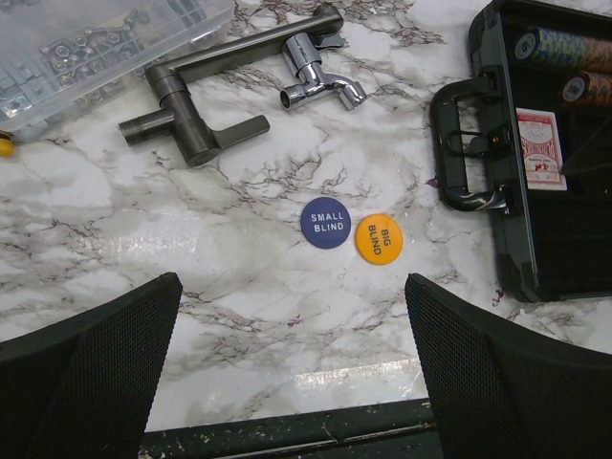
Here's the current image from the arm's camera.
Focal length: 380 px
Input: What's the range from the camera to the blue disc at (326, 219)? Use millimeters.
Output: 343 mm.
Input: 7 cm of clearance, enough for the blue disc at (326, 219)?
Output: Yes.
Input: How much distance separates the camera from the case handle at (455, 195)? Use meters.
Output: 0.369 m.
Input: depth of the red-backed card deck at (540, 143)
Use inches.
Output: 15.8 in.
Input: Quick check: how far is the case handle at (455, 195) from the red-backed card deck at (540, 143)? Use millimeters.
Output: 127 mm.
